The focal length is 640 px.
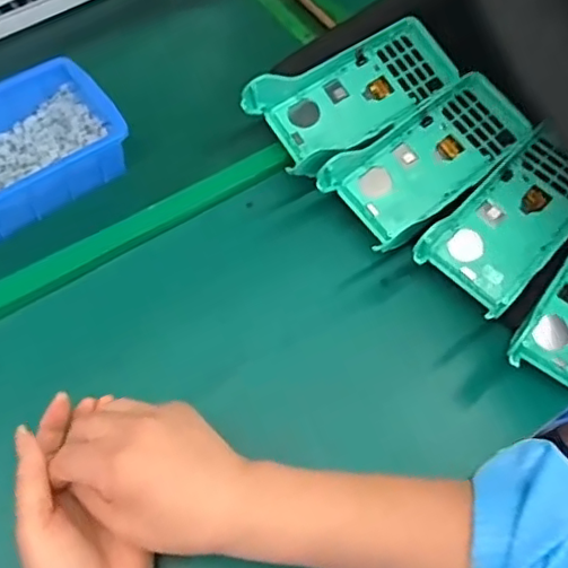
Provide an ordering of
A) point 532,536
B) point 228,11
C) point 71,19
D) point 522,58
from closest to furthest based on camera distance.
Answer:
point 532,536 → point 522,58 → point 71,19 → point 228,11

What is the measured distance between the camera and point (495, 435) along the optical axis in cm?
51.7

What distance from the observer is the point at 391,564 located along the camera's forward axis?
0.351 m

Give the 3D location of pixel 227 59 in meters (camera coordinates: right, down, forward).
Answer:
(-0.062, -0.246, 0.701)

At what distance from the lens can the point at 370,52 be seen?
0.546 meters

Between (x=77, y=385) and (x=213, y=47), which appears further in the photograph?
(x=213, y=47)

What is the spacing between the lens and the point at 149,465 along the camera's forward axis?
1.115 feet

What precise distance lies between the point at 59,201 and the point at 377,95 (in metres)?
0.275

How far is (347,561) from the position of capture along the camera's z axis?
1.161 feet

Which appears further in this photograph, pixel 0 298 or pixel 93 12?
pixel 93 12

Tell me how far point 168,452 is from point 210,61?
0.489 meters

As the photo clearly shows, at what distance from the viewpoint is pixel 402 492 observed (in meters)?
0.355

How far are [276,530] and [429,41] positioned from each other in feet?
1.338

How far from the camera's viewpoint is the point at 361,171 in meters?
0.529

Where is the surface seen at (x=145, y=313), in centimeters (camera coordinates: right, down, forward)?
(-11.5, 2.4, 52.4)

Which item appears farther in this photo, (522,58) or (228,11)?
(228,11)

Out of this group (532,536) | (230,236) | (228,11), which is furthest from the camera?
(228,11)

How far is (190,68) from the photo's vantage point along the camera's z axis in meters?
0.700

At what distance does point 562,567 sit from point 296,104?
390 mm

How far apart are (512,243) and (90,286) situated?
336 mm

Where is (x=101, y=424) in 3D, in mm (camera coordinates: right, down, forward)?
(-105, 80, 359)

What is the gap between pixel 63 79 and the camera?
0.515 meters

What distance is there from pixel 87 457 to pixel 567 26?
16.99 inches
